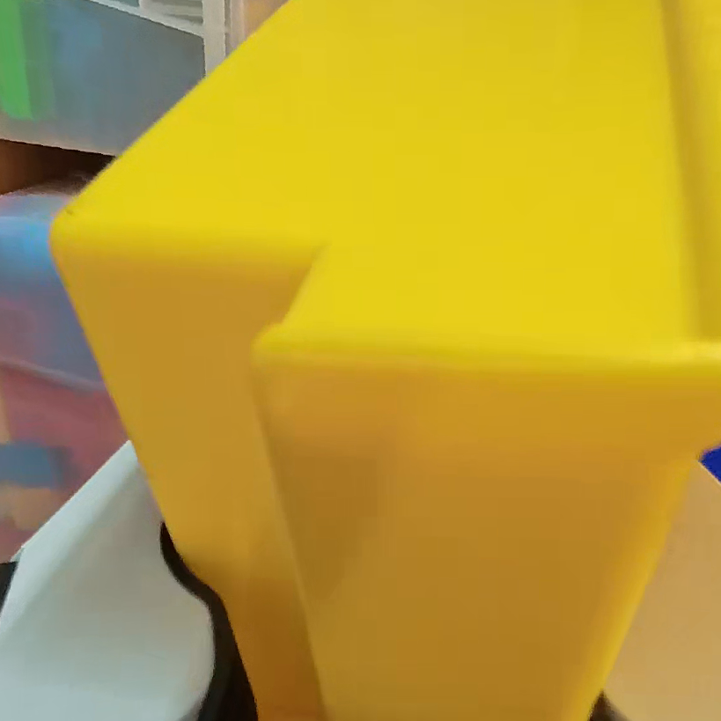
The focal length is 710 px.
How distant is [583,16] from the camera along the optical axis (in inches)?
3.61

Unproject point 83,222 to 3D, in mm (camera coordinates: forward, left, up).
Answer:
(63, 22, 10)

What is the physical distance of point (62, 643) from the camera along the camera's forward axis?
77 mm

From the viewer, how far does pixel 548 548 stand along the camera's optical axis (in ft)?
0.180

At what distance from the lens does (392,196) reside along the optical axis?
0.063 meters

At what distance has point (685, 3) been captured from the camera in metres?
0.089

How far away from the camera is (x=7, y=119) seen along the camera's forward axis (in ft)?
1.633

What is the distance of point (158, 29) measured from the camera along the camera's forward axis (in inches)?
18.02

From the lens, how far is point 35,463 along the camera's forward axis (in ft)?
1.487

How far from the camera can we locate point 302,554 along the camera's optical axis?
0.064 metres
